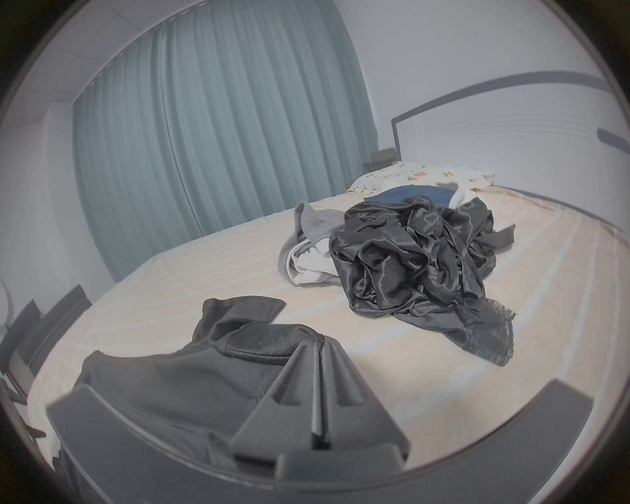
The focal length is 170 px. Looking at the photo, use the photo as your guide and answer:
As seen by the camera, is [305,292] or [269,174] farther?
[269,174]

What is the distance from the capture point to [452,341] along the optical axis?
0.124 metres

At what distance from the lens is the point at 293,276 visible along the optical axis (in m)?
0.282

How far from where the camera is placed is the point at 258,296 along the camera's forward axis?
0.256 m

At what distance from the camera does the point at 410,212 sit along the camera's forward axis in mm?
255

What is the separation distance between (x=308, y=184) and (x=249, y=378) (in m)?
1.402

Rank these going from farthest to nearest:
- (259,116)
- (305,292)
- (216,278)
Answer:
1. (259,116)
2. (216,278)
3. (305,292)

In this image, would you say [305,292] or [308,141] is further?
[308,141]

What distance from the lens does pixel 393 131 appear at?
97.1 centimetres

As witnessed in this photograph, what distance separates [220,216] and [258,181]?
44.8 centimetres

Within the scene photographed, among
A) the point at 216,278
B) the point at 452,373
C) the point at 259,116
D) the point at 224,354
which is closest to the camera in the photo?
the point at 452,373

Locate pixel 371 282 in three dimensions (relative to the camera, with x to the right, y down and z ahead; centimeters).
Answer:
(6.6, 3.4, 19.0)

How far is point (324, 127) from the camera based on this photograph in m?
1.200

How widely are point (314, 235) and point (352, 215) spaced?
78 mm

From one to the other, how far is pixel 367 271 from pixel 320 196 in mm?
1310

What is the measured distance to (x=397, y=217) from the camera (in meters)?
0.249

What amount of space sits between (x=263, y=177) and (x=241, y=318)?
4.336 feet

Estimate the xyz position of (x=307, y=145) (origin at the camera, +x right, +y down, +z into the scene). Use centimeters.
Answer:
(-5.5, -85.8, 123.0)

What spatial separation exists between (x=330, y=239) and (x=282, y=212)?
2.813ft

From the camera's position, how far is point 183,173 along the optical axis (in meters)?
1.138

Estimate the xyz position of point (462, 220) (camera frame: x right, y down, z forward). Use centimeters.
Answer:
(23.4, -5.0, 21.4)

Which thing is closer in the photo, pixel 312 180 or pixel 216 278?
pixel 216 278

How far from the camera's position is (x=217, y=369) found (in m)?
0.135
